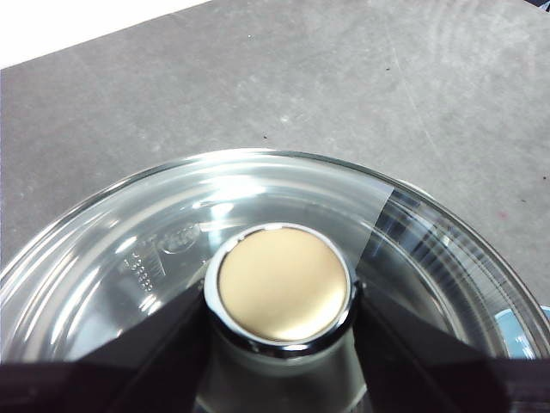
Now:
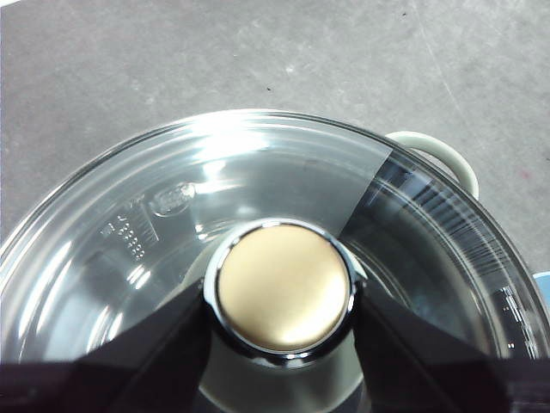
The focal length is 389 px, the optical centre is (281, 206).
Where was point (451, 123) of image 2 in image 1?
[433, 168]
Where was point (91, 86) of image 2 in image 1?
[102, 135]
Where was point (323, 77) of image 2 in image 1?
[315, 126]
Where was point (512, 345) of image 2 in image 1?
hidden
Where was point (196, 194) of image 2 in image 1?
[201, 232]
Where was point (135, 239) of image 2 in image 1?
[145, 274]
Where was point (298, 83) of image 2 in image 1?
[292, 132]
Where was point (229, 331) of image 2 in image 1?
moved
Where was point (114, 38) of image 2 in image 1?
[124, 91]
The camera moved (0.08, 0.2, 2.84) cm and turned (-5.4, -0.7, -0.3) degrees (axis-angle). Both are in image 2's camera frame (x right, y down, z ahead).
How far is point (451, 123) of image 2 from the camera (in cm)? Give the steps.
Same point in image 1: (433, 168)
Lens distortion: small
Corrected for the turn = (433, 168) rotated by (5.4, 0.7, 0.3) degrees = (441, 131)
Disparity in x = 441 − 451 = -10 px
Pixels from centre = 441 − 281 = 160 px
Depth = (focal length × move right − pixels from centre × move ahead) / disparity = (389 × 0.08 − 160 × 2.84) / (-10) = (31.12 − 454.4) / (-10) = -423.28 / (-10) = 42.3 cm
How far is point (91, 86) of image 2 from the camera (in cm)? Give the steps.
Same point in image 1: (102, 135)
Lens distortion: small
Corrected for the turn = (102, 135) rotated by (5.4, 0.7, 0.3) degrees = (104, 96)
Disparity in x = 104 − 91 = 13 px
Pixels from centre = 104 − 281 = -177 px
Depth = (focal length × move right − pixels from centre × move ahead) / disparity = (389 × 0.08 − (-177) × 2.84) / 13 = (31.12 − (-502.68)) / 13 = 533.8 / 13 = 41.1 cm
